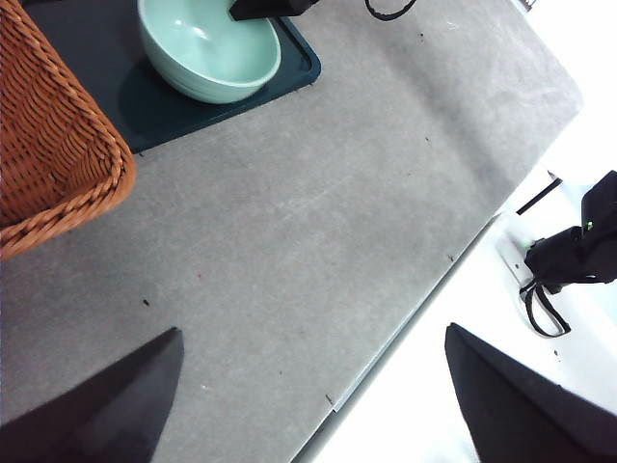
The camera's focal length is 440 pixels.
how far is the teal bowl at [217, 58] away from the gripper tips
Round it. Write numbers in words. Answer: Thirty-eight centimetres.
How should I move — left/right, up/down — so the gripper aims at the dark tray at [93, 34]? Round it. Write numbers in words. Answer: Left by nineteen centimetres / up by ten centimetres.
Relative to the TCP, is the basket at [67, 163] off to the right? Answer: Nope.
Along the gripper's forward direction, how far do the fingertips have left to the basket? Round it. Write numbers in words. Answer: Nineteen centimetres.
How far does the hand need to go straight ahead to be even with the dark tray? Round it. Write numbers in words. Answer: Thirty-one centimetres.
